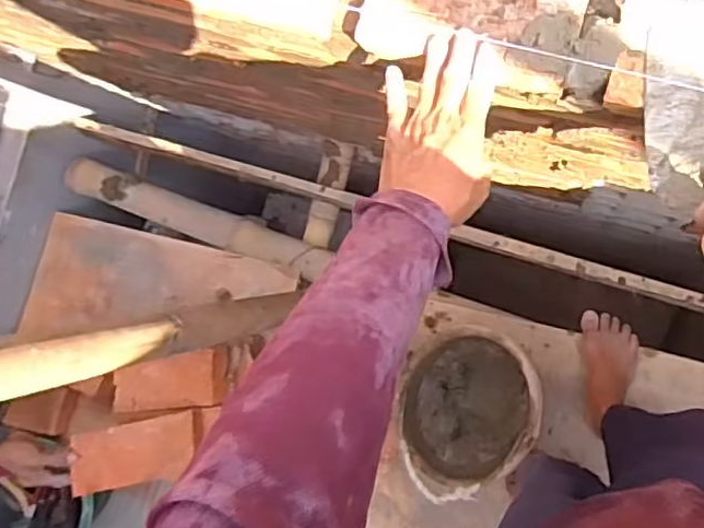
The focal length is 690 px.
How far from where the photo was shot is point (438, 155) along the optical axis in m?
0.505

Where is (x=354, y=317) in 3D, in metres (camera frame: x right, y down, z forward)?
(0.005, 0.030, 0.405)

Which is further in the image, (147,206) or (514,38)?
(147,206)

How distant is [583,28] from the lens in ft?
1.735

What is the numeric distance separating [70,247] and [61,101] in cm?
31.9

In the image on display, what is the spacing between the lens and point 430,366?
3.961 ft

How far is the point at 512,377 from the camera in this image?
1.140m

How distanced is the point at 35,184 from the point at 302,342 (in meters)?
1.287

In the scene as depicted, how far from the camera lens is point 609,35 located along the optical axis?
1.704ft

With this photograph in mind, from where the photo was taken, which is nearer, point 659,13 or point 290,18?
point 659,13

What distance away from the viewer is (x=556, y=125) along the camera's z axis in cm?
67.7

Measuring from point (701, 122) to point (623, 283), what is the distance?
793 millimetres

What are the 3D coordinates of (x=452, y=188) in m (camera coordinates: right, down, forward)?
(0.076, -0.056, 0.501)

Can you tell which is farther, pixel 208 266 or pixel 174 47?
pixel 208 266

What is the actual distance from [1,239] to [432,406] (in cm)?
87.8

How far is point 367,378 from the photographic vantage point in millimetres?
387

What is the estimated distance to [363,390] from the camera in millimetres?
384

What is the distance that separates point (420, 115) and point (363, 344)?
0.223 meters

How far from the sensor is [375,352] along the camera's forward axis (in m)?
0.396

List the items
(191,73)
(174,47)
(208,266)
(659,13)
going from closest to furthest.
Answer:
(659,13)
(174,47)
(191,73)
(208,266)

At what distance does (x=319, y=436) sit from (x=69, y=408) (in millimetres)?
1262

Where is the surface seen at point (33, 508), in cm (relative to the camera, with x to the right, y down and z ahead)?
(-56.8, 45.2, 151.4)

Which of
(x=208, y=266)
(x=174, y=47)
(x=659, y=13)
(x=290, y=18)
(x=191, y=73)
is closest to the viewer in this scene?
(x=659, y=13)
